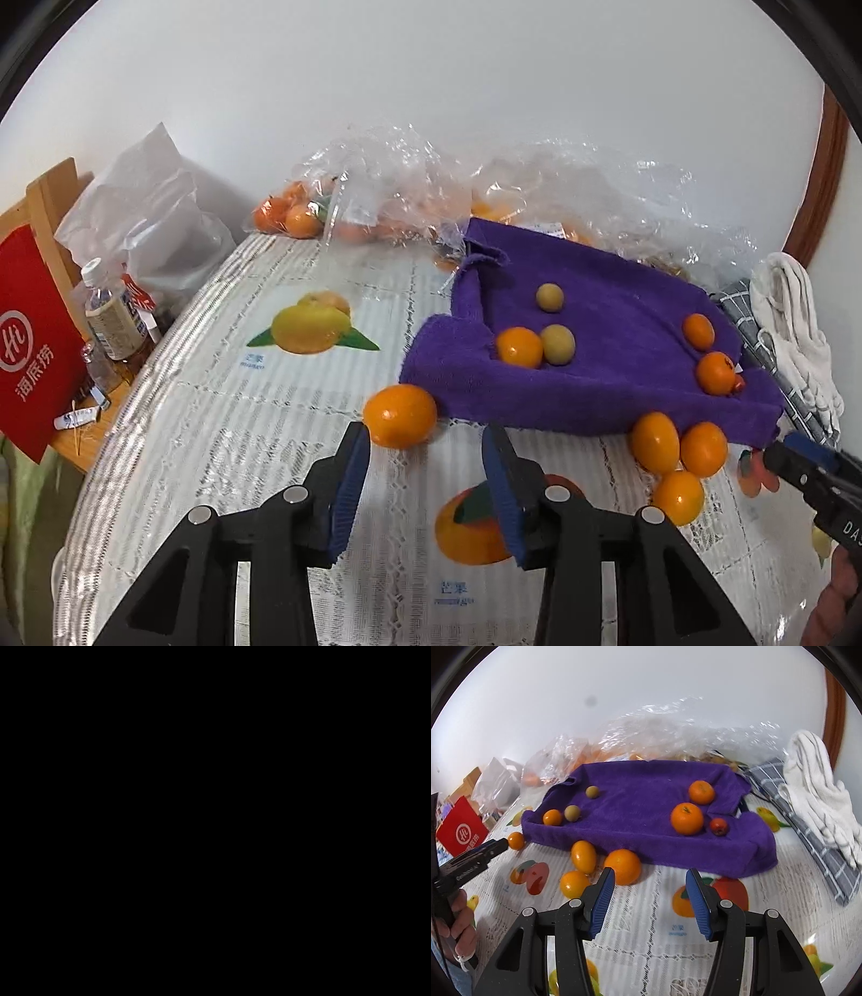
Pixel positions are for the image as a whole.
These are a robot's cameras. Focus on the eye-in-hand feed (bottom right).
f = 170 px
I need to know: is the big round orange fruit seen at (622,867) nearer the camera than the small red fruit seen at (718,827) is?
Yes

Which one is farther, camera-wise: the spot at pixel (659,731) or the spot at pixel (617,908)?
The spot at pixel (659,731)

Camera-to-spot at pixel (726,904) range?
7.3 cm

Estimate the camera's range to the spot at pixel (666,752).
32.0 cm

